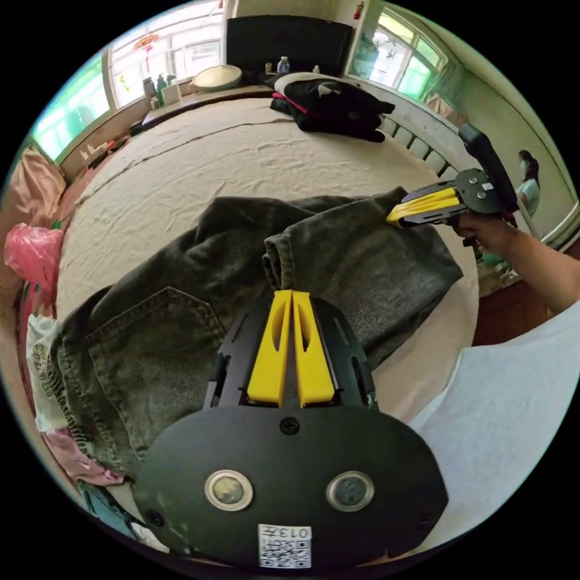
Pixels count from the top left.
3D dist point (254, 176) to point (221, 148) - 0.22 m
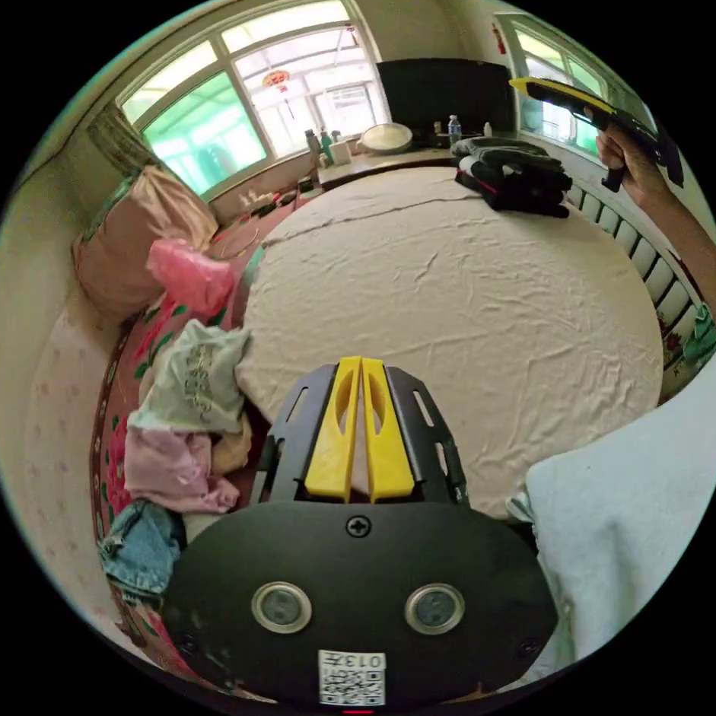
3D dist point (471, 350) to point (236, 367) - 0.58 m
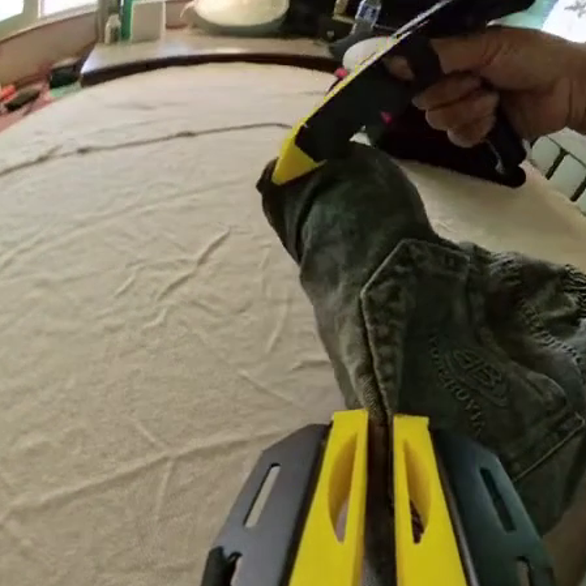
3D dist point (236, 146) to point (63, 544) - 0.72 m
